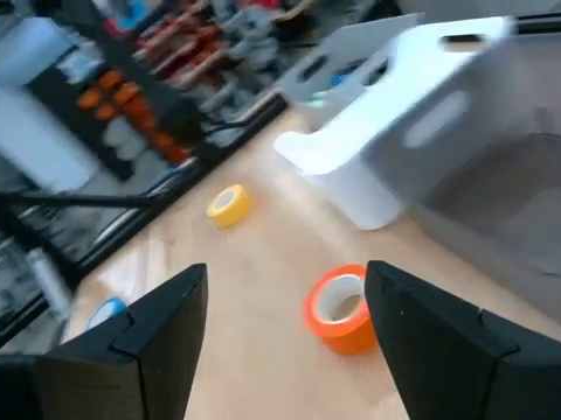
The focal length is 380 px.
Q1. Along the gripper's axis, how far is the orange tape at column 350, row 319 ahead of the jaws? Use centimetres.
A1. 12.1 centimeters.

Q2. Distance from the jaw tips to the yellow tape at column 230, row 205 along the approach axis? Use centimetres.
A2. 38.7 centimeters.

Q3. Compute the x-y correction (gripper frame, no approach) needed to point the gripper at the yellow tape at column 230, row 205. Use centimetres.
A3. Left 3.6 centimeters and down 11.6 centimeters.

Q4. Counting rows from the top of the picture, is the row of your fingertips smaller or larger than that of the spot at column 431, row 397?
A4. Smaller.

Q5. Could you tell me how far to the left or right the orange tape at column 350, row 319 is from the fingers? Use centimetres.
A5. Right 5.8 centimeters.

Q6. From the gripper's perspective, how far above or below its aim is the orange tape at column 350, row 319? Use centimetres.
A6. Down 10.4 centimeters.

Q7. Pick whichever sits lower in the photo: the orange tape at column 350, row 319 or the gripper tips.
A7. The orange tape at column 350, row 319.

